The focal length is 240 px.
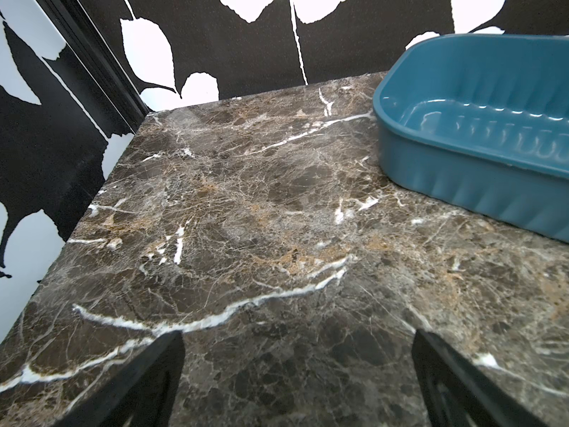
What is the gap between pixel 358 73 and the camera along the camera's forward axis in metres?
0.373

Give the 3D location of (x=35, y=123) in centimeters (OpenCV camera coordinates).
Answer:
(-28.5, -9.7, 29.0)

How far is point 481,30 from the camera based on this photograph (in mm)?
327

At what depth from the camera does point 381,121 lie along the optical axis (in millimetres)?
177

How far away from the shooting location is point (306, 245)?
7.83 inches

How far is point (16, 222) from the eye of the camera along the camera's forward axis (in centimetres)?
26.4

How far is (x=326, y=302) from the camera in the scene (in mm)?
169

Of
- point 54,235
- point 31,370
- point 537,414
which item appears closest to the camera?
point 537,414

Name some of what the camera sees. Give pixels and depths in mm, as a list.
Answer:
- teal storage box (517, 196): 146 mm

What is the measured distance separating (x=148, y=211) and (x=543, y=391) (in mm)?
325

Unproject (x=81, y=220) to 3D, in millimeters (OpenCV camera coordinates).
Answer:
(-219, 7, 274)

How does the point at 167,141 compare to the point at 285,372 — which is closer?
the point at 285,372

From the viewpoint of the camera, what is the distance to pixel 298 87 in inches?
14.07

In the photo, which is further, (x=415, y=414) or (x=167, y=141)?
(x=167, y=141)

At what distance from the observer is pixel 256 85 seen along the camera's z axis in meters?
0.395

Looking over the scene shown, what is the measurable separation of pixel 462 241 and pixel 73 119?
0.467m

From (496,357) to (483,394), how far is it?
102 mm

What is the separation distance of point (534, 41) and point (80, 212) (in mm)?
522
